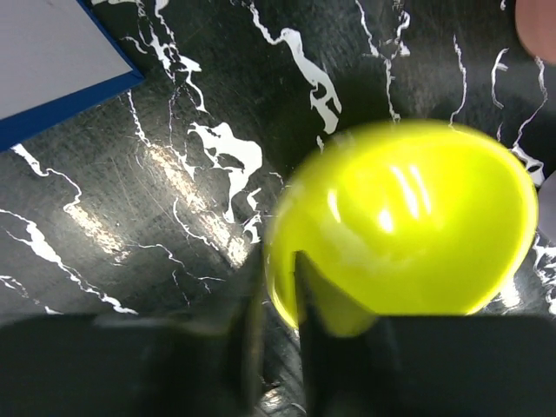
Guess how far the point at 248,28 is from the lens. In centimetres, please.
14.7cm.

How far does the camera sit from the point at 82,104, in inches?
4.0in.

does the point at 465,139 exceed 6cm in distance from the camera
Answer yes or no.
Yes.

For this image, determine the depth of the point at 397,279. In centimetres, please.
17.5cm.

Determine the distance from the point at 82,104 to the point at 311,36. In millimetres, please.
99mm.

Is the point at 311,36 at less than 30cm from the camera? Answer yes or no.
Yes.

